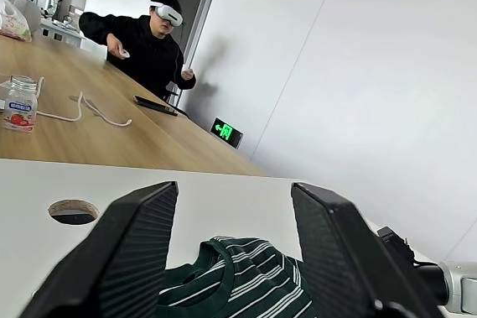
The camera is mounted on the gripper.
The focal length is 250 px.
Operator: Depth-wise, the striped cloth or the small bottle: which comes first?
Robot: That would be the striped cloth.
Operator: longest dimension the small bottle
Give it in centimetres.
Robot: I'd say 8.3 cm.
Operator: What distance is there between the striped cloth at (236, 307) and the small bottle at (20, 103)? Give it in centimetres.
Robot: Around 42.9 cm.
